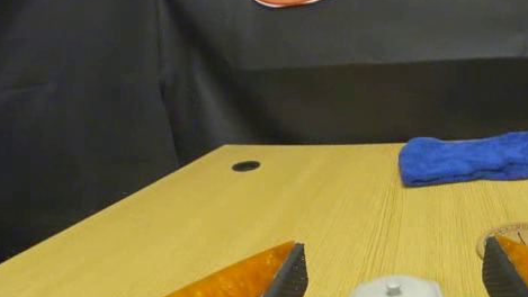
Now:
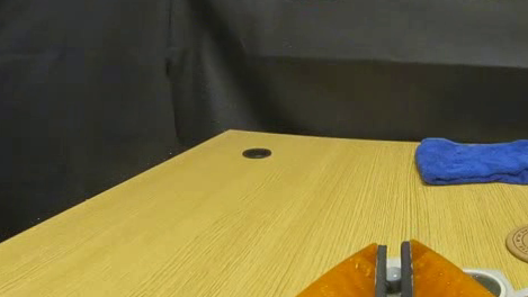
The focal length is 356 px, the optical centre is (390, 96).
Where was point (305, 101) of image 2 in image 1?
[294, 110]
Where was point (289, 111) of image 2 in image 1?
[282, 122]
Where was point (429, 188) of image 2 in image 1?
[408, 190]
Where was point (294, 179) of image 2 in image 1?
[277, 189]
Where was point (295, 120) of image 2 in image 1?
[289, 130]
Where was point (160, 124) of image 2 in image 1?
[160, 144]
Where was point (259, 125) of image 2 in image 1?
[253, 138]
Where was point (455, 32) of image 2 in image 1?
[433, 27]
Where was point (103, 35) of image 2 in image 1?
[95, 64]
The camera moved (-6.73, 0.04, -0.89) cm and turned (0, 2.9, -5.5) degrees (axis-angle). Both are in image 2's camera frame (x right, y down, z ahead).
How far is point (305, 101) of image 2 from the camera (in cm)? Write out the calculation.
In image 1: (294, 110)
Lens distortion: small
Without the rotation = (294, 110) rotated by (0, -2.9, 5.5) degrees = (273, 100)
Disparity in x = 273 − 305 = -32 px
Pixels from centre = 273 − 390 = -117 px
Depth = (focal length × move right − pixels from centre × move ahead) ÷ disparity = (356 × (-6.73) − (-117) × (-0.89)) ÷ (-32) = (-2395.88 − 104.13) ÷ (-32) = -2500.01 ÷ (-32) = 78.1 cm
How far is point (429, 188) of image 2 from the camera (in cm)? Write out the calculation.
In image 1: (408, 190)
Lens distortion: too large to triangulate
Depth by eye ≈ 48.4 cm
